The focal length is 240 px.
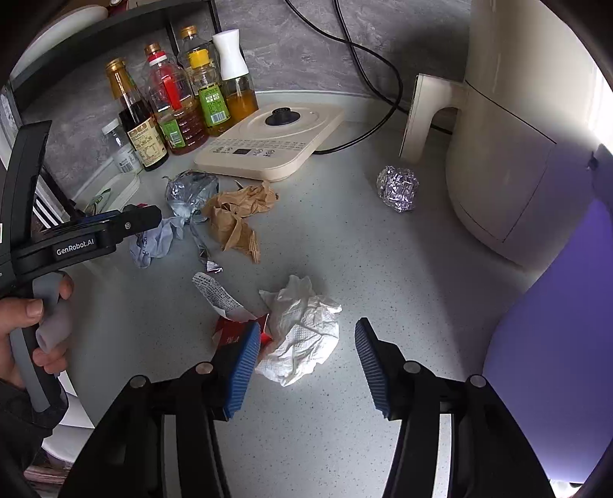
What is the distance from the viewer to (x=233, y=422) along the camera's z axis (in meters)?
0.134

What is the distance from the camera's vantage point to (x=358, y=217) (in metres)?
0.225

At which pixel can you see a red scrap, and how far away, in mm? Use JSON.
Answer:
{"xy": [229, 335], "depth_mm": 159}

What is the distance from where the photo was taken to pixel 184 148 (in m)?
0.360

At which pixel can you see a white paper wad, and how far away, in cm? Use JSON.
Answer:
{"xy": [302, 333], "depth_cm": 14.6}

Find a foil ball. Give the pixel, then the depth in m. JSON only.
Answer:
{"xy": [399, 188], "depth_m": 0.203}

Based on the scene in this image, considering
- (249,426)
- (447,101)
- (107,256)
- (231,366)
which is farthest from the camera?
(107,256)

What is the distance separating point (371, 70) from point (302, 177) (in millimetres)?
232

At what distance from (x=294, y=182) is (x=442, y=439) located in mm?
291

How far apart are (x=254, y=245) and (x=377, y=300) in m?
0.110

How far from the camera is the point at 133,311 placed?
19.3 cm

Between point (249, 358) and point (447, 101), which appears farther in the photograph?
point (447, 101)

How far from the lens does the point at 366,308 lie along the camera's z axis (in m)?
0.173

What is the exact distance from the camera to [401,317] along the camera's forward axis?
16.5 centimetres

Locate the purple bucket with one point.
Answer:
[556,307]

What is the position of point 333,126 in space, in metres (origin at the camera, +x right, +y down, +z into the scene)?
(0.040, -0.202, 0.307)

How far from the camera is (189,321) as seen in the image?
182mm

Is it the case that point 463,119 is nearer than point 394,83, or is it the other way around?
point 463,119

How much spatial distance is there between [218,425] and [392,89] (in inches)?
18.61

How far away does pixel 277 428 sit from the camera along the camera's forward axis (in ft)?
0.429

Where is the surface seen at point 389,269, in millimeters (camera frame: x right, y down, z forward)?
(69, 6, 190)
